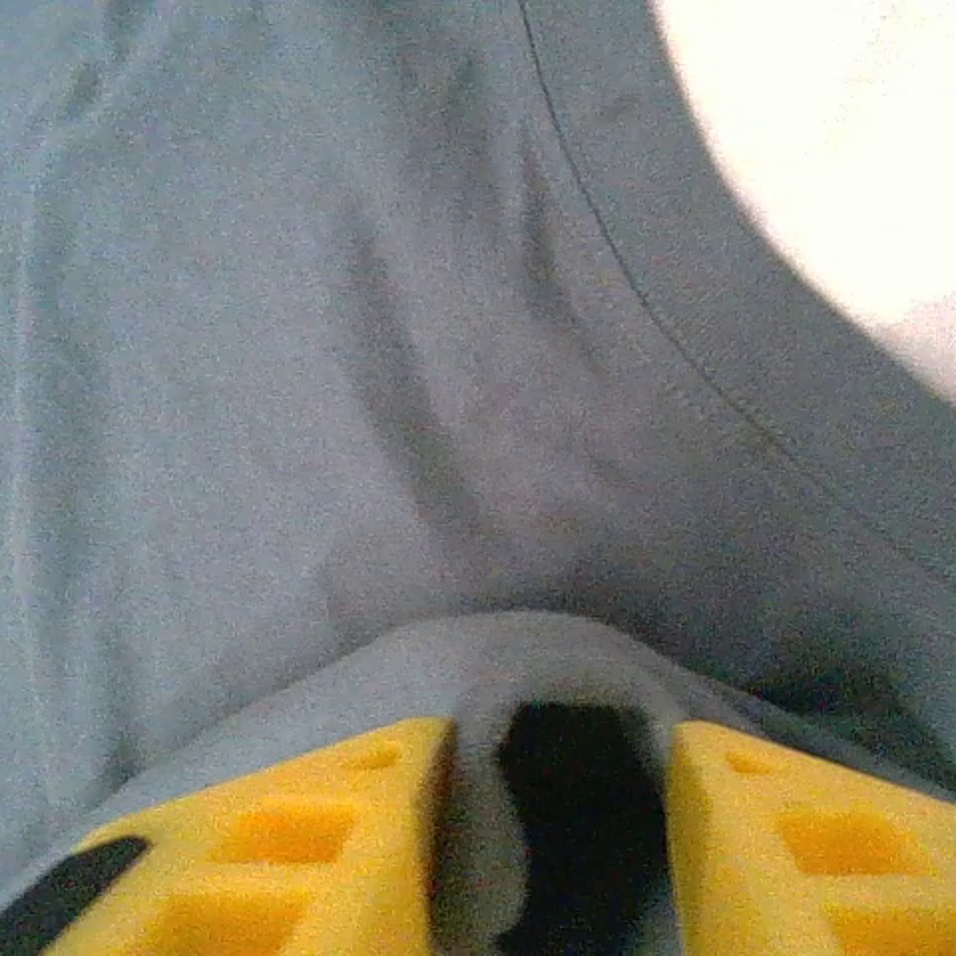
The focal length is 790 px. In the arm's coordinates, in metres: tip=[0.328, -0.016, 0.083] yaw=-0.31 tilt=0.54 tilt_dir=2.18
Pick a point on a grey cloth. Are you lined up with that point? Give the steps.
Grey cloth: pixel (345, 323)
Going straight down, the gripper lands at: (718, 595)
Error right in the image ≈ -0.094 m
Error up in the image ≈ 0.056 m
Image right, in the arm's axes = (cos(yaw), sin(yaw)) = (cos(-0.31), sin(-0.31)) = (0.952, -0.305)
Image up, in the arm's axes = (-sin(yaw), cos(yaw)) = (0.305, 0.952)
Move = error right · image right + error up · image up = -0.094 · (0.952, -0.305) + 0.056 · (0.305, 0.952) = (-0.072, 0.082) m
New position = tip + move = (0.328, -0.016) + (-0.072, 0.082) = (0.256, 0.066) m
Distance to move = √((-0.072)² + 0.082²) = 0.109 m
Lined up (within 0.02 m)? 0.109 ≥ 0.02, so no
